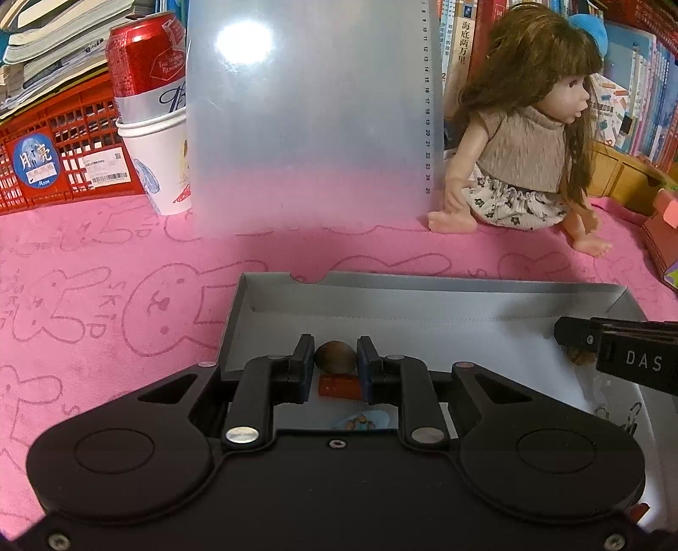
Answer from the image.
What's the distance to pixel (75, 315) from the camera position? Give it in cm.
17.8cm
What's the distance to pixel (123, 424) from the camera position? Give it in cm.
5.3cm
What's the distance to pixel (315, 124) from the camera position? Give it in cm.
24.5cm
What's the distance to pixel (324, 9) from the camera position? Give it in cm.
20.7cm
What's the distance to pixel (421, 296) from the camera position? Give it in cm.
18.4cm
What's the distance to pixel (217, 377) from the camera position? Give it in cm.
8.8cm
